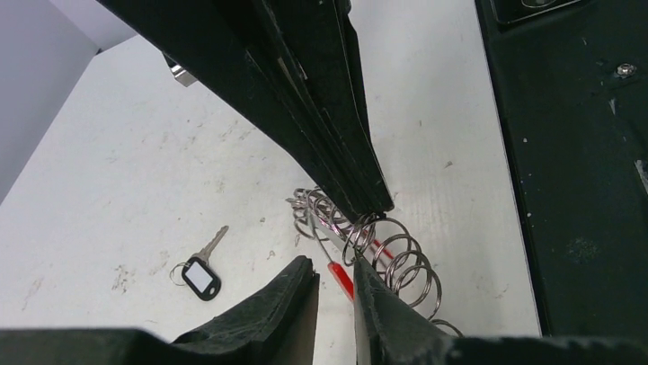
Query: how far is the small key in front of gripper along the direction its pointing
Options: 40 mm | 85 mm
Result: 85 mm
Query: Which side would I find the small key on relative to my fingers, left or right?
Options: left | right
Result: left
